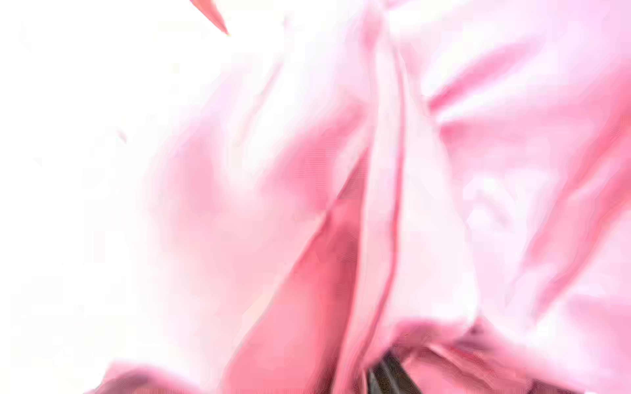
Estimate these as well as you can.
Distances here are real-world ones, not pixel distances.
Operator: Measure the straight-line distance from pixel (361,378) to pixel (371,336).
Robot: 0.5 inches
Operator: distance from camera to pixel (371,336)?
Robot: 3.1 inches
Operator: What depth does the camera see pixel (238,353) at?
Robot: 3.2 inches
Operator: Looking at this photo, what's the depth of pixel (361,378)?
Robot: 3.0 inches
